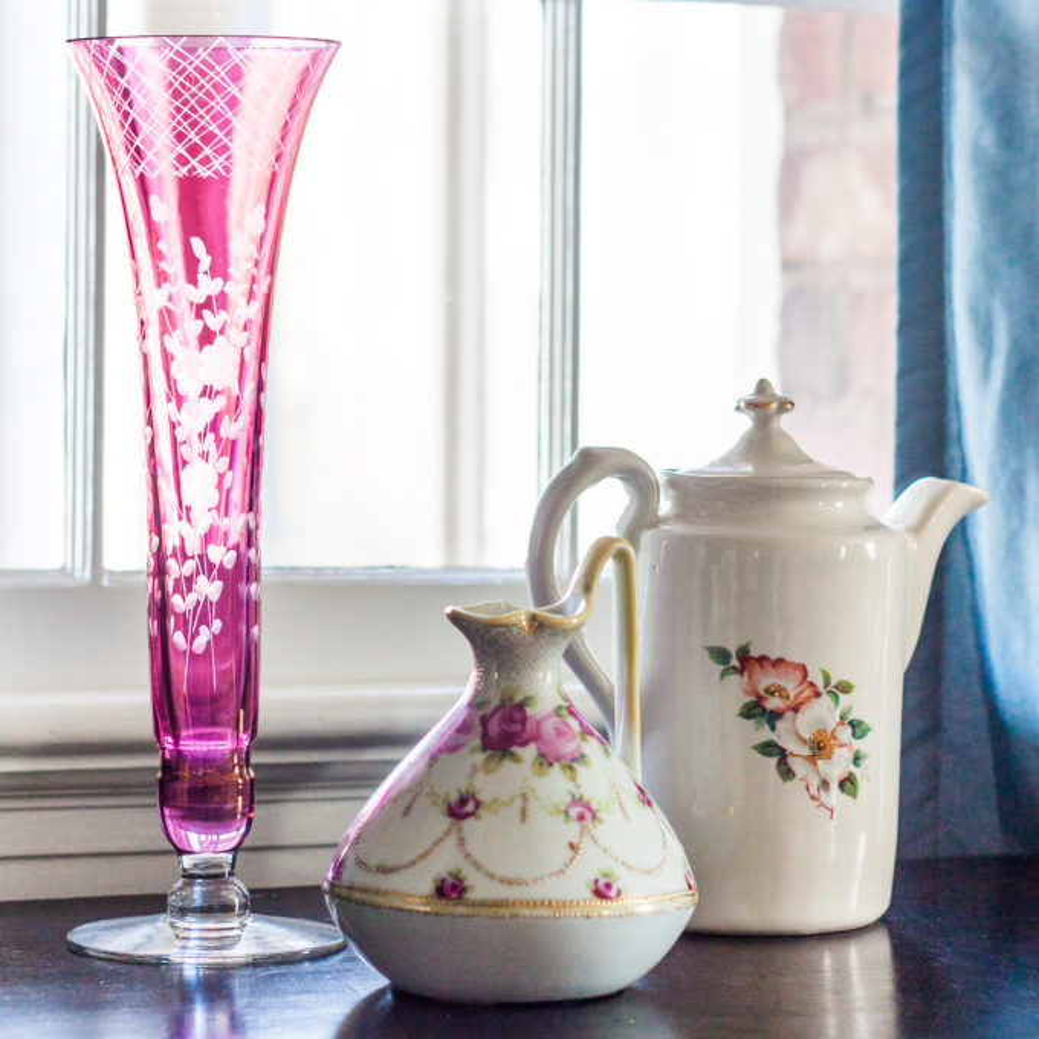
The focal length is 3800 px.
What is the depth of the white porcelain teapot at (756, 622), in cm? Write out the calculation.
Edges: (760, 378), (760, 932)
Real size: about 19.4 cm
Size in pixels = 932 - 378 = 554 px
Distance from the camera = focal length * real size / size in pixels = 3800 * 19.4 / 554 = 133.1 cm
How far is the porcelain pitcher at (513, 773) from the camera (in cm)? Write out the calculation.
Edges: (597, 540), (597, 998)
Real size: about 14.9 cm
Size in pixels = 998 - 540 = 458 px
Distance from the camera = focal length * real size / size in pixels = 3800 * 14.9 / 458 = 123.6 cm
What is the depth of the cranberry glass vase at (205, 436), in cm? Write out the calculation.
Edges: (205, 34), (205, 966)
Real size: about 31.9 cm
Size in pixels = 966 - 34 = 932 px
Distance from the camera = focal length * real size / size in pixels = 3800 * 31.9 / 932 = 130.1 cm
